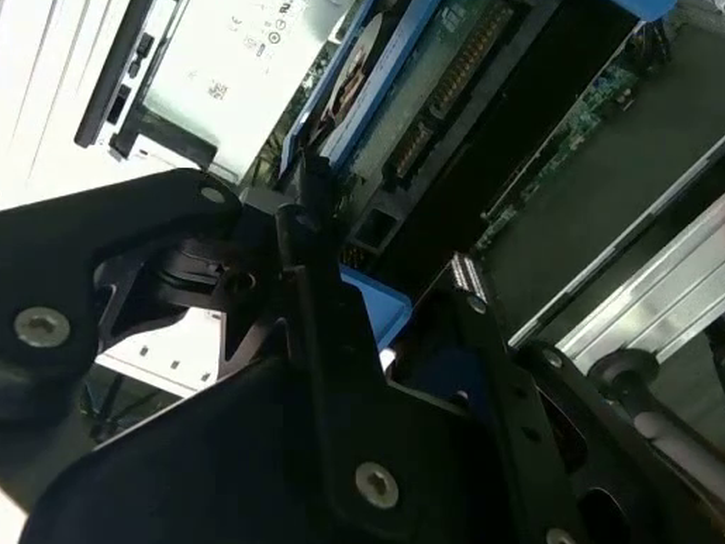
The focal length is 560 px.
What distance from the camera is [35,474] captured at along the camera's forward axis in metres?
0.061

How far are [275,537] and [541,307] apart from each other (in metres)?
0.382

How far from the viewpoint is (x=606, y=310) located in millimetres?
642

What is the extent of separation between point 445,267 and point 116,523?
8.9cm

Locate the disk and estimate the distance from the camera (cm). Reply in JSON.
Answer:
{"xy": [365, 54], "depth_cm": 15.9}

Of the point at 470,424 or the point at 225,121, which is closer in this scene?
the point at 470,424

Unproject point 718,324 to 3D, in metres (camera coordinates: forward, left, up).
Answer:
(0.835, -0.511, -0.075)

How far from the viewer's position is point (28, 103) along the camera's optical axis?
0.479 m

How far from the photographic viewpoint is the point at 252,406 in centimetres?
7.5

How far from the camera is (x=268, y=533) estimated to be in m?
0.062

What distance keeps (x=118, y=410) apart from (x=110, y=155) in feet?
4.845

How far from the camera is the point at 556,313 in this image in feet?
1.362

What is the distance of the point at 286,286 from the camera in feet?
0.312

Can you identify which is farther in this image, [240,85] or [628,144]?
[628,144]

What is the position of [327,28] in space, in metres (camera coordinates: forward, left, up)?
(0.306, 0.020, 0.136)

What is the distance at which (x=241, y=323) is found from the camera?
108 millimetres

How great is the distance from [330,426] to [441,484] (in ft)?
0.064
